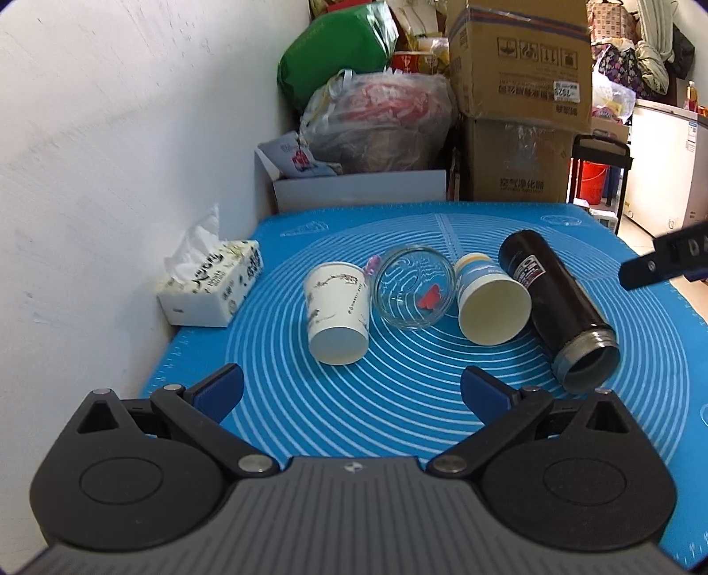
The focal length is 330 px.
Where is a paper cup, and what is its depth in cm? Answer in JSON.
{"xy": [337, 304], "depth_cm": 28.7}
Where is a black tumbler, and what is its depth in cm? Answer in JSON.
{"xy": [581, 342], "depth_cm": 20.8}
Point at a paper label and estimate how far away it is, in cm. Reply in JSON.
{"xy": [564, 90], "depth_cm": 45.5}
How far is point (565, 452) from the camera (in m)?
0.055
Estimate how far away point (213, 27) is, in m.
0.406
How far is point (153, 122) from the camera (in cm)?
32.2
